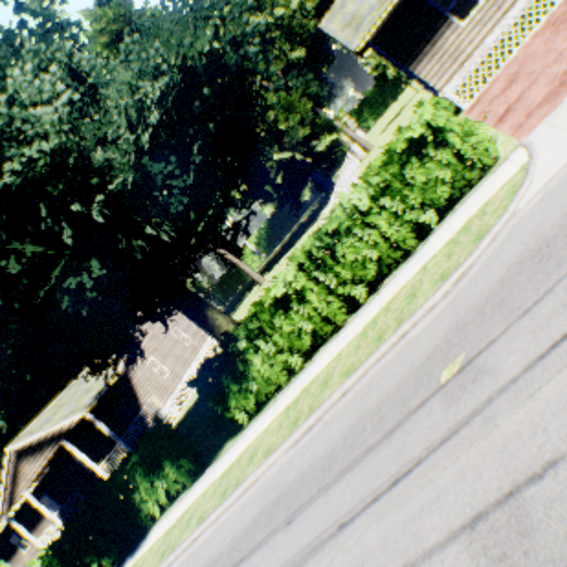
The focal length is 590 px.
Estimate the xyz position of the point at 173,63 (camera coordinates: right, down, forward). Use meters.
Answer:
(-2.72, -5.41, 13.92)

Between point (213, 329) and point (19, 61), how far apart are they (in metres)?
9.31

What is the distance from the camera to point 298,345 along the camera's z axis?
15813 millimetres

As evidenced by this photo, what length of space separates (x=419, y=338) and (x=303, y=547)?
395 centimetres

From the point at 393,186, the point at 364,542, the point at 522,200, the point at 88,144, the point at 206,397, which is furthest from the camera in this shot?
the point at 206,397

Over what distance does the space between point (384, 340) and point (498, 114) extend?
29.5 feet

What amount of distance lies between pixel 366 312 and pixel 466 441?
23.8 ft

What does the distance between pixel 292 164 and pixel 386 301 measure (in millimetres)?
36809

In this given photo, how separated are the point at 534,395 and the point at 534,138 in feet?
25.2

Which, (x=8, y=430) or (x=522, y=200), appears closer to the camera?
(x=522, y=200)

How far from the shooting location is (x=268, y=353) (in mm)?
17567

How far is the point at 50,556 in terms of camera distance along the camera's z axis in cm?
1998

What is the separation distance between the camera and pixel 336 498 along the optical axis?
29.2 feet

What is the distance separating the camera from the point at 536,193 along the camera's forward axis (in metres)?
10.6

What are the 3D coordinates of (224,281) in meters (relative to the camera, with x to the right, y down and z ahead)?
(-8.11, -0.34, 77.43)

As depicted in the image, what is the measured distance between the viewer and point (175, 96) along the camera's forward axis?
13.7 meters

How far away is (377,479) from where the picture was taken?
827cm

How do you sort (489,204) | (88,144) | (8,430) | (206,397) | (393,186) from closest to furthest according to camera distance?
(489,204) → (88,144) → (393,186) → (206,397) → (8,430)

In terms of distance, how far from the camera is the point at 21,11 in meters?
12.9

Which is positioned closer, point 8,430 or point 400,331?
point 400,331

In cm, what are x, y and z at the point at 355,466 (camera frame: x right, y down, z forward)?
(98, 269, 913)

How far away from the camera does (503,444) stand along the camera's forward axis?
650 cm

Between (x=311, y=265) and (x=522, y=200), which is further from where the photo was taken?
(x=311, y=265)
